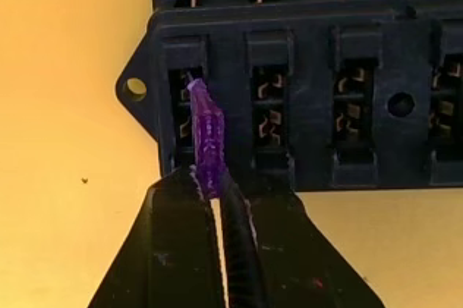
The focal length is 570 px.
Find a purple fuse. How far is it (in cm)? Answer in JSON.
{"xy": [205, 138], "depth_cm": 9.7}
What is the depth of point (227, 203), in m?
0.090
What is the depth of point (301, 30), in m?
0.097
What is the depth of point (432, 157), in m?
0.099
